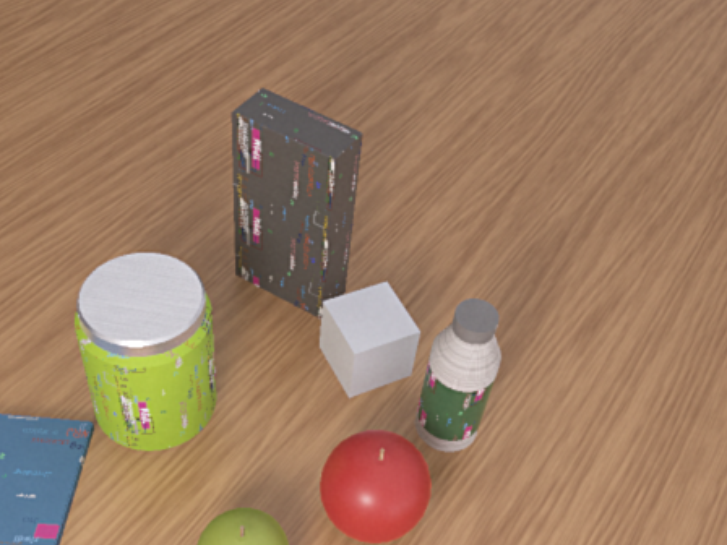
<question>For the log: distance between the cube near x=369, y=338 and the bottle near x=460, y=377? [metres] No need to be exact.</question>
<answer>0.09 m.</answer>
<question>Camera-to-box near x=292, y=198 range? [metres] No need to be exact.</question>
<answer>0.67 m.</answer>
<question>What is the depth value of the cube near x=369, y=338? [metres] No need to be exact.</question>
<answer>0.67 m.</answer>
